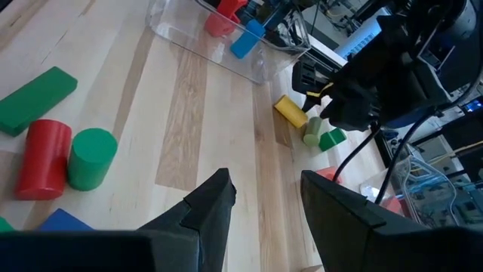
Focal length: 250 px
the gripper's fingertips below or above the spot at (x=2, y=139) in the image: below
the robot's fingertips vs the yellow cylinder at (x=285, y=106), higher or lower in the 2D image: lower
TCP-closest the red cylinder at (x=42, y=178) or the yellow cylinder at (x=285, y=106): the red cylinder
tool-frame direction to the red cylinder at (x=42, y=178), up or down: down
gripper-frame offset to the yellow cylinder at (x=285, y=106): right by 5.8 cm, down by 4.7 cm, forward by 33.1 cm
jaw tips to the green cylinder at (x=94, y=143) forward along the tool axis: 7.2 cm
